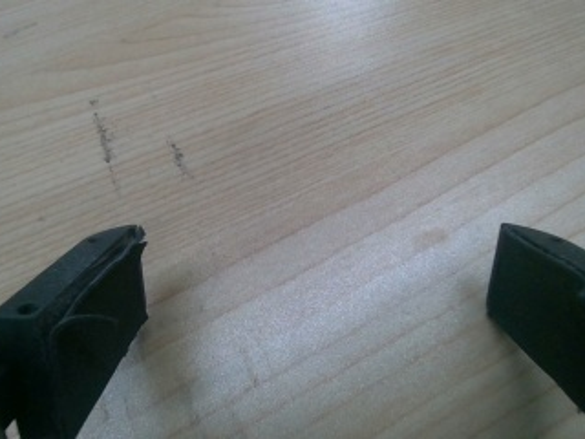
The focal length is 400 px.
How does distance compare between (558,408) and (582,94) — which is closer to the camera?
(558,408)

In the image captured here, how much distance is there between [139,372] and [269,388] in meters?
0.03

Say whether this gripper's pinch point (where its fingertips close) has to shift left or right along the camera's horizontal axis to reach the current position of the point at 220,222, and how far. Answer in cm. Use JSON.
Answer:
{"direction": "left", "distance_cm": 2.5}

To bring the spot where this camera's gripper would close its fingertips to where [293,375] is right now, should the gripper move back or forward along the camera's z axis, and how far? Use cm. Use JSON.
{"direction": "back", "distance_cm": 1.8}

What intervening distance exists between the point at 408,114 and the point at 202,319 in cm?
9.0

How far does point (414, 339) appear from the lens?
0.324 feet

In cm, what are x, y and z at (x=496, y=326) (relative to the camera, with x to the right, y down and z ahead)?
(5.0, 2.6, 10.0)

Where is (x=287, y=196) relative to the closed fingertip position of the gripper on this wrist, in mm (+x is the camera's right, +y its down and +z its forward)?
(-6, -13, 4)

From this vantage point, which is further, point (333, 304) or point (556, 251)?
point (333, 304)

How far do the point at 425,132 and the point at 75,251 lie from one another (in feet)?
0.34

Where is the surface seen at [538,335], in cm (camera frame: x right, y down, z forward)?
(4.6, 2.2, 7.7)

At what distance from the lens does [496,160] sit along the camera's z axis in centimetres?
12.2

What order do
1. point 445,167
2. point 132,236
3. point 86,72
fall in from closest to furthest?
point 132,236 < point 445,167 < point 86,72

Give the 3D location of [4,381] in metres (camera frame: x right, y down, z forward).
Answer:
(-0.042, 0.024, 0.055)

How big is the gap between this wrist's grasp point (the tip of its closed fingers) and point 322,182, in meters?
0.02

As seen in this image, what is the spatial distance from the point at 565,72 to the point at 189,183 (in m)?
0.13

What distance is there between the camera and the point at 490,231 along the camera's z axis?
0.11 metres

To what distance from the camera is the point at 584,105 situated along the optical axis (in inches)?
5.15

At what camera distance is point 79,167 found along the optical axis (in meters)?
0.12

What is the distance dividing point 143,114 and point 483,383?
0.415 ft

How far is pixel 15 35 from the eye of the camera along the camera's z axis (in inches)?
5.98

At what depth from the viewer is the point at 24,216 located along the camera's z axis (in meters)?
0.12

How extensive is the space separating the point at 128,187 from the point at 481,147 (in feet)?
0.36

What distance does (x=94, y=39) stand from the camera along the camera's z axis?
0.15 m

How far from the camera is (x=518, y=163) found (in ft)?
0.40

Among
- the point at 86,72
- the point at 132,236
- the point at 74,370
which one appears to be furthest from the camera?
the point at 86,72

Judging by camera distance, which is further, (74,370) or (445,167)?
(445,167)
